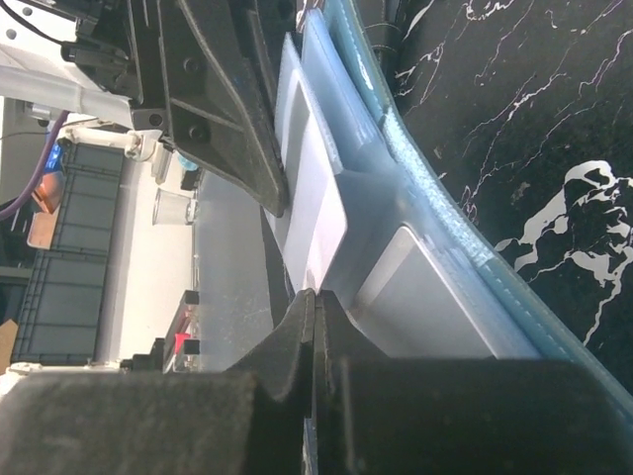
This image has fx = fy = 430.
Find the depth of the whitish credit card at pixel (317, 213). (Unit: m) Maybe 0.124 m.
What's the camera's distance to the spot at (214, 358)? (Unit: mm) Somewhere near 720 mm.
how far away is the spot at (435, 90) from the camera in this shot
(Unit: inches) Close to 11.2 in.
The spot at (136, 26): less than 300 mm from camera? Yes.
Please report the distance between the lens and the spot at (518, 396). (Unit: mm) 32 mm from the camera.
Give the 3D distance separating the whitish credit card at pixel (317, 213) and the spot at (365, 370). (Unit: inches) Approximately 3.6 in.
